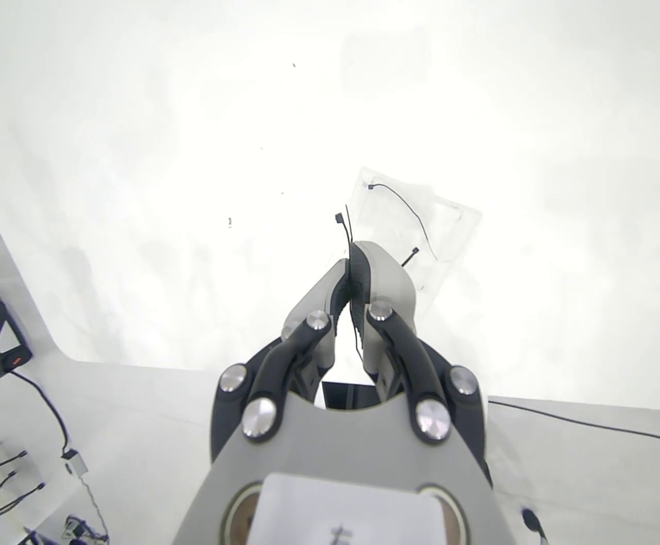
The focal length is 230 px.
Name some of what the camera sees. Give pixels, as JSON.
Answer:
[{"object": "shallow clear plastic tray", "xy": [456, 219]}, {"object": "thin black plastic zip tie", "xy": [339, 218]}, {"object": "loose black tie", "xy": [407, 205]}]

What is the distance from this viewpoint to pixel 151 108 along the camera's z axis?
252 millimetres

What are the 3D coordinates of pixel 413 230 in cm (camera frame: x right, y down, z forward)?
(5.9, -2.2, 21.2)

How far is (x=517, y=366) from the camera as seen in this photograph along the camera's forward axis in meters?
0.218

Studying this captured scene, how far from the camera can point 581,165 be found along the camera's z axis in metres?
0.169

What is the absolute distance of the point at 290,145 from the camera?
22.2 cm

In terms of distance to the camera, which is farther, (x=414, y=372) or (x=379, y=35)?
(x=379, y=35)

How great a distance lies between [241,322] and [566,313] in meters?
0.345

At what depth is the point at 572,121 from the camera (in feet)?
0.537

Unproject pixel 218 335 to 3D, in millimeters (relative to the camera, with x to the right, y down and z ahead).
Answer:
(-180, 110, 315)

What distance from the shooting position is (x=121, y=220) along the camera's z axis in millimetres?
307

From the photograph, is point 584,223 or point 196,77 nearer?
point 584,223

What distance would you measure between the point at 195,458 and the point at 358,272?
7.576 ft

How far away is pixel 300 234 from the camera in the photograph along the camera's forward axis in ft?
0.801

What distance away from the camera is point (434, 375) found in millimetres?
68

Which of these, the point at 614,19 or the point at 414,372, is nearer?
the point at 414,372

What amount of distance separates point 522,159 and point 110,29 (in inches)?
16.67

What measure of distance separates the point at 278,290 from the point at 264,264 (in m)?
0.034
